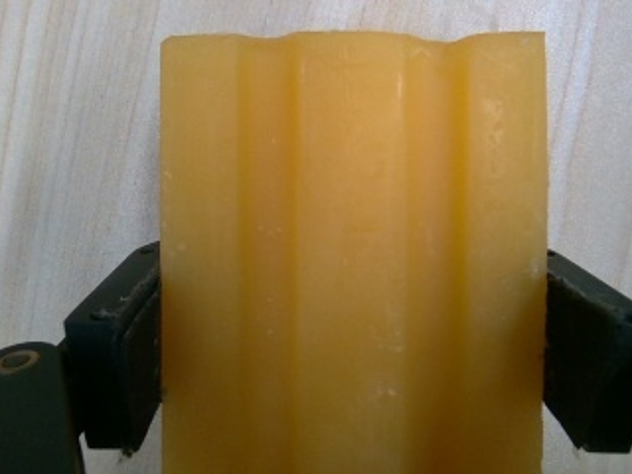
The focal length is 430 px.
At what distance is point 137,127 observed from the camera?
4.27 inches

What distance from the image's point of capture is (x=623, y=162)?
0.110 meters

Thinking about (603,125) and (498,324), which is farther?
(603,125)

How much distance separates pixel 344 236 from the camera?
0.230 ft

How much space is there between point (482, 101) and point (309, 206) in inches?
1.32

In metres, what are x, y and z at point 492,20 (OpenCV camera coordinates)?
(0.045, -0.055, 0.110)

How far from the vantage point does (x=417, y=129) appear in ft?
0.235

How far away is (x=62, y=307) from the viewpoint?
0.357 ft

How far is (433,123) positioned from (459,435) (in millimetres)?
54

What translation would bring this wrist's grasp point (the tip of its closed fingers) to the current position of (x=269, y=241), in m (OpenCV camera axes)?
(-0.014, -0.007, -0.042)

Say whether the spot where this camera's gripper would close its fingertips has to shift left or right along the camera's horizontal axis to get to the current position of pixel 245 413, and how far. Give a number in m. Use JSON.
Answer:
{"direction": "left", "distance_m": 0.018}

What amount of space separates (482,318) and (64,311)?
0.330 ft

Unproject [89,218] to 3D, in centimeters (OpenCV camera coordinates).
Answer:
(-5.8, -0.5, 10.9)

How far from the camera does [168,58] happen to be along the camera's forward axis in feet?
0.233

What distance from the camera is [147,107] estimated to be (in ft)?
0.356

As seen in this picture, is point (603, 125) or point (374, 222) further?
point (603, 125)

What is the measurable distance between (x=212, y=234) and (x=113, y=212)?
0.051m

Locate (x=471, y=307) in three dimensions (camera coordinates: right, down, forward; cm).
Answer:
(2.6, 1.2, 7.3)

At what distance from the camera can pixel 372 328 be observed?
7.1 centimetres

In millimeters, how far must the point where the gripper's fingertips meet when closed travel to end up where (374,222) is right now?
45

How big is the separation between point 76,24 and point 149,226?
0.055 meters

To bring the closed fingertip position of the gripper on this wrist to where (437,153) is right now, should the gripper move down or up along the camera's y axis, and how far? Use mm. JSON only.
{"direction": "up", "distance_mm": 22}

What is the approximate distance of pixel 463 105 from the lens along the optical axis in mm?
72

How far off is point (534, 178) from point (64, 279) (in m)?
0.110

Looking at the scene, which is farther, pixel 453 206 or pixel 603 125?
pixel 603 125
